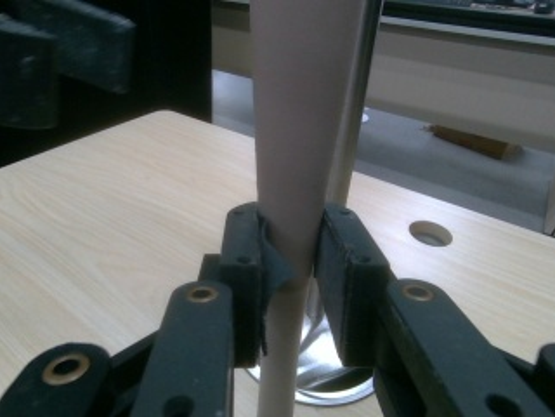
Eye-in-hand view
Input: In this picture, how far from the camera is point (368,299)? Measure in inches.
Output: 3.0
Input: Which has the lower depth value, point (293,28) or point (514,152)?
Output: point (293,28)
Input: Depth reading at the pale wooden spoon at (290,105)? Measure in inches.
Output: 2.7
